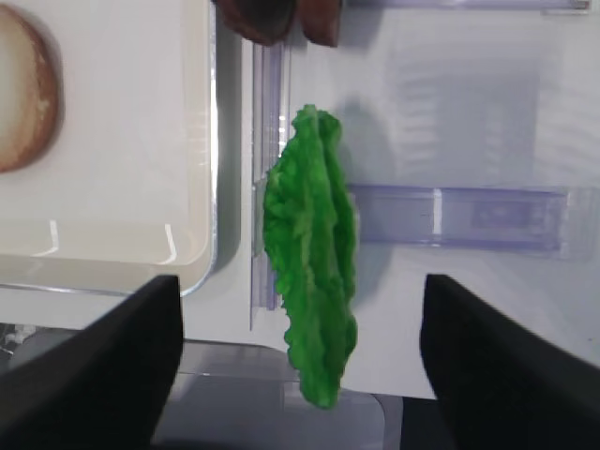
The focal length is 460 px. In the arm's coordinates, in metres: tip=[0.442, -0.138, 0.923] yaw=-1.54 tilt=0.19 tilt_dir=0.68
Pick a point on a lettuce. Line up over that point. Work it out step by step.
Lettuce: pixel (309, 232)
Where the gripper would land: (307, 279)
Error right in the picture ≈ -0.001 m
Error up in the picture ≈ 0.015 m
Picture right, in the arm's axes = (cos(yaw), sin(yaw)) = (cos(-1.54), sin(-1.54)) = (0.031, -1.000)
Picture up, in the arm's axes = (-sin(yaw), cos(yaw)) = (1.000, 0.031)
Move = error right × picture right + error up × picture up = -0.001 × (0.031, -1.000) + 0.015 × (1.000, 0.031) = (0.015, 0.001) m
Target = tip + move = (0.442, -0.138) + (0.015, 0.001) = (0.457, -0.137) m
Distance to move = √(0.015² + 0.001²) = 0.015 m
Lined up before the move (within 0.02 m)? 0.015 < 0.02, so yes
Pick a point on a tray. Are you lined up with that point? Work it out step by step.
Tray: pixel (113, 211)
Where the gripper would land: (307, 279)
Error right in the picture ≈ -0.127 m
Error up in the picture ≈ -0.010 m (measured parallel to the ground, though from here the point appears above the landing spot)
Picture right, in the arm's axes = (cos(yaw), sin(yaw)) = (cos(-1.54), sin(-1.54)) = (0.031, -1.000)
Picture up, in the arm's axes = (-sin(yaw), cos(yaw)) = (1.000, 0.031)
Move = error right × picture right + error up × picture up = -0.127 × (0.031, -1.000) + (-0.010) × (1.000, 0.031) = (-0.014, 0.127) m
Target = tip + move = (0.442, -0.138) + (-0.014, 0.127) = (0.428, -0.011) m
Distance to move = √((-0.014)² + 0.127²) = 0.128 m
Lined up (within 0.02 m)? 0.128 ≥ 0.02, so no
